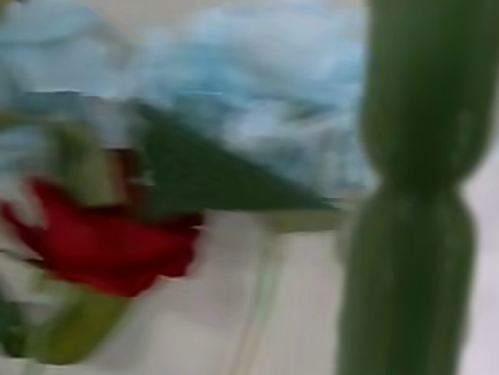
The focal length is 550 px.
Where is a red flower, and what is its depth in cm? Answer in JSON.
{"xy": [117, 251], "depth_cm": 24.6}
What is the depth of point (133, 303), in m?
0.313
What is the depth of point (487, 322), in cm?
28.2
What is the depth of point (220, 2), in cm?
28.8
